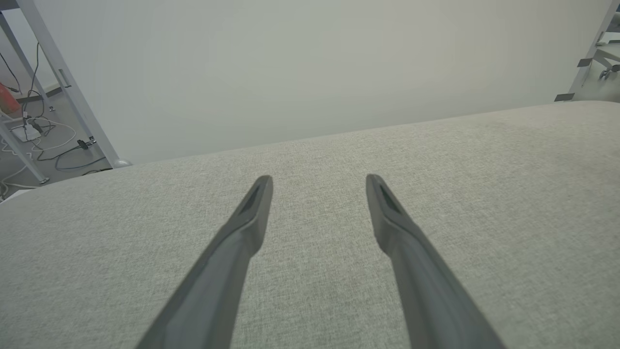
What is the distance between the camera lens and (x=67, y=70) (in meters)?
0.430

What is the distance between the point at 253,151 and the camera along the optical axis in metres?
0.315

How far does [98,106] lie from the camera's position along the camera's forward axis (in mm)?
477

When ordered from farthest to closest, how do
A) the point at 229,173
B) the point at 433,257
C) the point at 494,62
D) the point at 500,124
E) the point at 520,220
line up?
1. the point at 494,62
2. the point at 500,124
3. the point at 229,173
4. the point at 520,220
5. the point at 433,257

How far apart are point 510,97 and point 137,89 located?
86.7 cm

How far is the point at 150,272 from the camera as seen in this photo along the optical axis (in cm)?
16.3

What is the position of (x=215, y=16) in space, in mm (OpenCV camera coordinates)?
(-169, -264, 413)

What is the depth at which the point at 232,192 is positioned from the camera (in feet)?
0.758

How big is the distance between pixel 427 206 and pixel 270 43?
16.02 inches

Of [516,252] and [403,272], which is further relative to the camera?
[516,252]

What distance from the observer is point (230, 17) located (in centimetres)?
41.8

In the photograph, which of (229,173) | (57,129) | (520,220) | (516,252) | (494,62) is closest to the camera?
(516,252)

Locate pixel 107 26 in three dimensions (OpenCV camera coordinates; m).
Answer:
(-0.359, -0.245, 0.399)

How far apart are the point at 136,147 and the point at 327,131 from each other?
44.9cm

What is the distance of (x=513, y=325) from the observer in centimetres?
12.1

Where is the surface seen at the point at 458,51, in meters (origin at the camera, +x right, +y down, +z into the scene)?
(0.322, -0.247, 0.504)

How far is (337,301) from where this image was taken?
0.138 meters

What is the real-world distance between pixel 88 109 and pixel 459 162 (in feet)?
2.215

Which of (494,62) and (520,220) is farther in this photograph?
(494,62)

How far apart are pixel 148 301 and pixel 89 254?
3.27 inches

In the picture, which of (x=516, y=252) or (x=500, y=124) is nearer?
(x=516, y=252)

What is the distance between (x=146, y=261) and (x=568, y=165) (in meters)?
0.398

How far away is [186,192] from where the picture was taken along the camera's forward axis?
23.7cm
